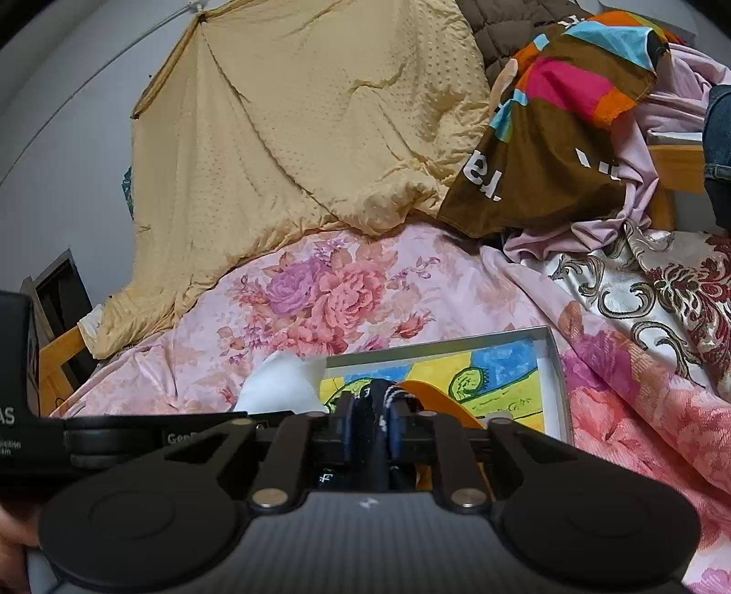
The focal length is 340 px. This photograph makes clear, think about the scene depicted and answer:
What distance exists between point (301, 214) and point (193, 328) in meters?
0.330

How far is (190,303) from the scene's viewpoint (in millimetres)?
710

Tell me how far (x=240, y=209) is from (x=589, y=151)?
74.5 cm

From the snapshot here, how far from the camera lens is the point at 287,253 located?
2.238ft

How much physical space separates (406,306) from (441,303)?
0.187 ft

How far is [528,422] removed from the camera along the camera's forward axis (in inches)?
9.45

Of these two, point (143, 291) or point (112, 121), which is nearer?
point (143, 291)

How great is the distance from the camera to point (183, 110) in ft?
2.907

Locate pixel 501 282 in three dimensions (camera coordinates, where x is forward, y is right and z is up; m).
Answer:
(0.416, 0.170, 0.045)

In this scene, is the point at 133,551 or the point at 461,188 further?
the point at 461,188

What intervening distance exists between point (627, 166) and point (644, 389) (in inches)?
12.11

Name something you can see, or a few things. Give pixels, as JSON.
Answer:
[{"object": "black strap", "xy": [377, 411]}]

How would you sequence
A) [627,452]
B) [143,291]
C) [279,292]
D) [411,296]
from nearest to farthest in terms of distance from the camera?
[627,452] → [411,296] → [279,292] → [143,291]

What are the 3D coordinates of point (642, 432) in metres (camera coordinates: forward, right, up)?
(0.172, 0.192, -0.081)

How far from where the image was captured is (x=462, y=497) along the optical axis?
0.180 feet

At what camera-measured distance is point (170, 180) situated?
0.923 meters

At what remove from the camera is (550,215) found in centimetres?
37.1

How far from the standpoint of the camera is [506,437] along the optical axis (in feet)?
0.259
